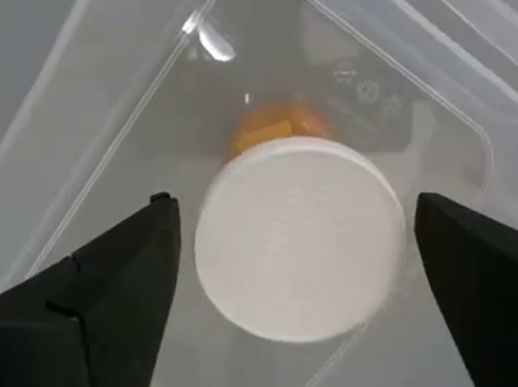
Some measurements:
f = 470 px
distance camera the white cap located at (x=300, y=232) 0.096 meters
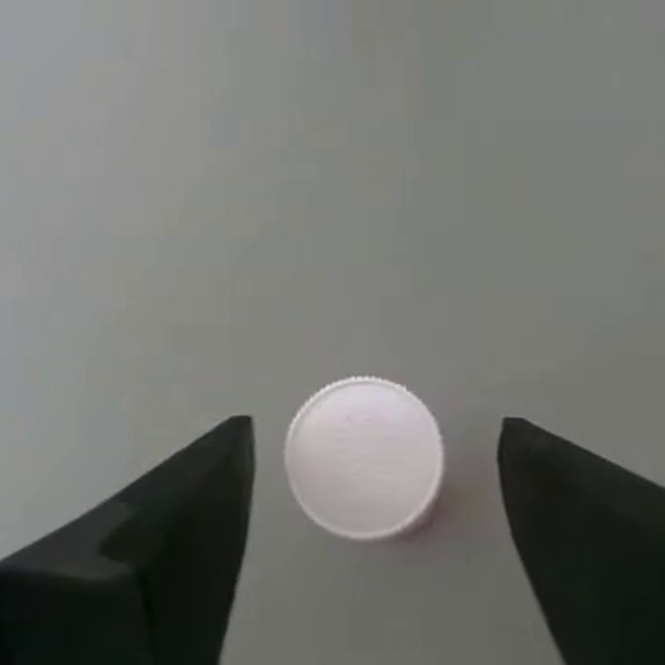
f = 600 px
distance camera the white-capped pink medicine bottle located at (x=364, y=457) 0.097 meters
